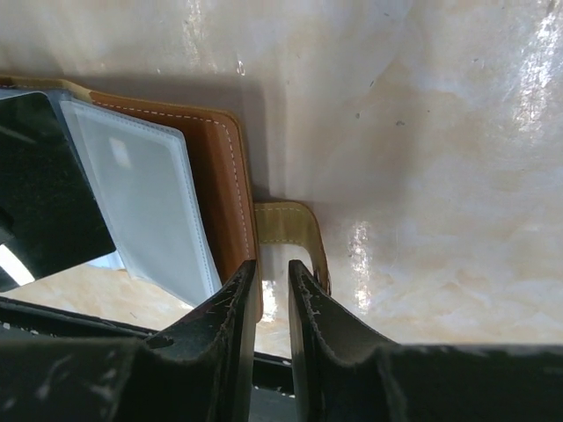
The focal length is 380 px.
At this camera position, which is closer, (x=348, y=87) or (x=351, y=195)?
(x=348, y=87)

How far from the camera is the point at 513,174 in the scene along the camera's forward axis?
0.368ft

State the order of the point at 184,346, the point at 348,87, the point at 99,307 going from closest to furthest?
1. the point at 184,346
2. the point at 348,87
3. the point at 99,307

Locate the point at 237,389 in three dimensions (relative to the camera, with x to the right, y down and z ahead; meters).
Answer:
(-0.008, 0.034, 0.072)

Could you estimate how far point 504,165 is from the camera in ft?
0.367

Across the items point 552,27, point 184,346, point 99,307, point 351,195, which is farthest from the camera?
point 99,307

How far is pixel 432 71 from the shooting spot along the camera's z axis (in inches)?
4.06

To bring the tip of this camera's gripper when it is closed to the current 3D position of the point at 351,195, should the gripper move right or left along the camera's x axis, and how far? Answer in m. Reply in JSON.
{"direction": "right", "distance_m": 0.028}

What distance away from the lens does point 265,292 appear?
183 mm

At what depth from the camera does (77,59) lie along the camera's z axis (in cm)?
13.7

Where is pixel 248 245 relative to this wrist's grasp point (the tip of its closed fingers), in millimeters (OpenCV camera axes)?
(-9, -8, -4)

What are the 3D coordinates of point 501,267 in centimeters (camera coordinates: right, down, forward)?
(7.8, 2.0, 13.3)

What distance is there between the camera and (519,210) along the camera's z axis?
0.388 ft

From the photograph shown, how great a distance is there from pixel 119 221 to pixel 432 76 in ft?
0.432

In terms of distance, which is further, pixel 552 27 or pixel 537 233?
pixel 537 233

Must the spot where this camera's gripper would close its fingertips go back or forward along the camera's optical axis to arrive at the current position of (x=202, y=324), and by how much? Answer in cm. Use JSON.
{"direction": "back", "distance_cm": 6.5}

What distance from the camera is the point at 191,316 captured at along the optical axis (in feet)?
0.294

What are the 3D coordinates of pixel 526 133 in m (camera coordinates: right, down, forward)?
(0.068, -0.022, 0.104)

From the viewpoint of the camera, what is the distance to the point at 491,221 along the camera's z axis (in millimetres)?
124

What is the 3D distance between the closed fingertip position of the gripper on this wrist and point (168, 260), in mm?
47

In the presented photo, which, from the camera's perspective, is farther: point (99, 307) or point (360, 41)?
point (99, 307)

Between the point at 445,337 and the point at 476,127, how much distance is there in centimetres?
9.8

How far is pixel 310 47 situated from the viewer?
0.358 feet

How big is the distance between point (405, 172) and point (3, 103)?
0.459ft

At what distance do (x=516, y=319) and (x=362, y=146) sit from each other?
0.304 ft

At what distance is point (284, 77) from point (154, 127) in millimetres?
44

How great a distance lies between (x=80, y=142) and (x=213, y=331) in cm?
10.3
